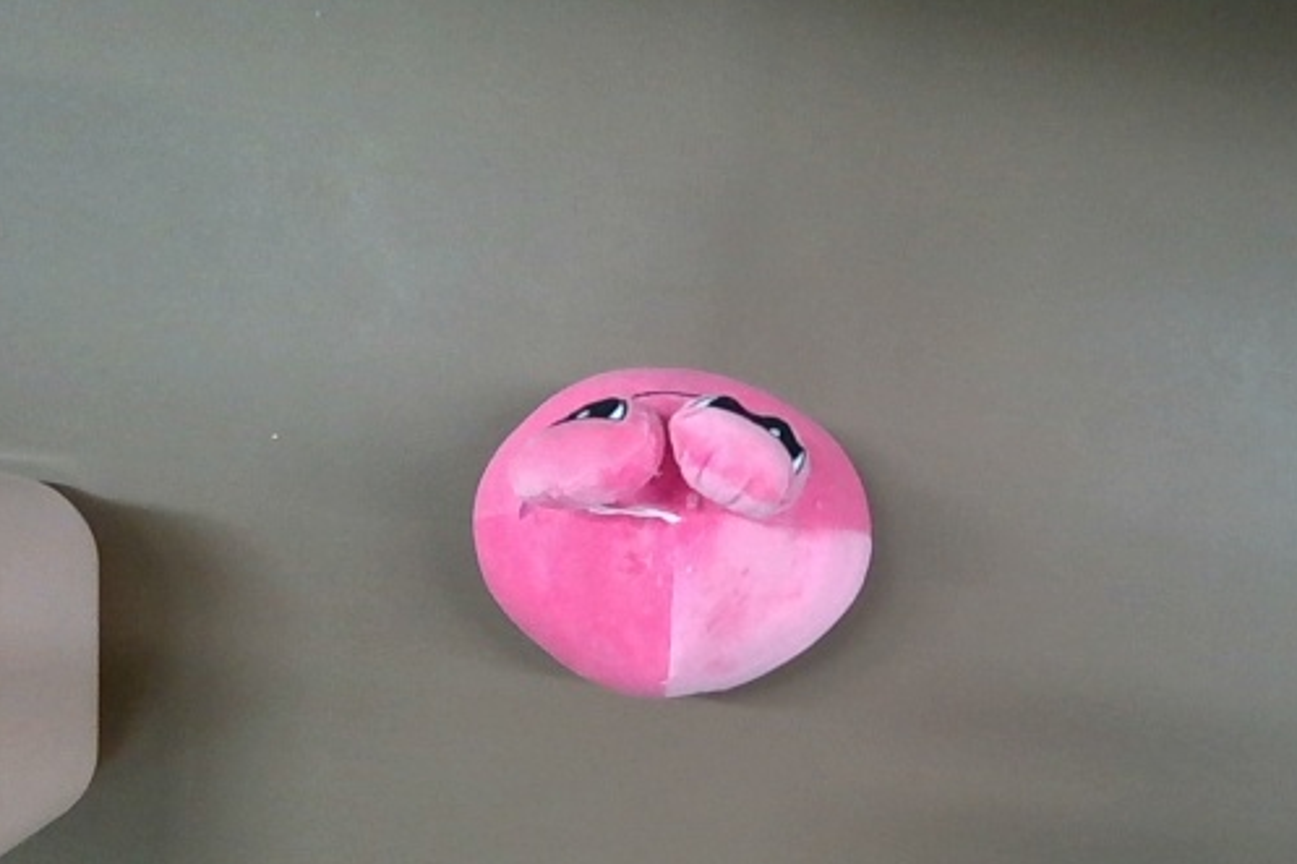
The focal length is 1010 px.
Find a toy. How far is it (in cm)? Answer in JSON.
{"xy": [674, 539], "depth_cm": 41.7}
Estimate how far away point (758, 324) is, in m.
0.541
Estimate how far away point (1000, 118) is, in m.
0.528
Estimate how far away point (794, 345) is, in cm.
54.2
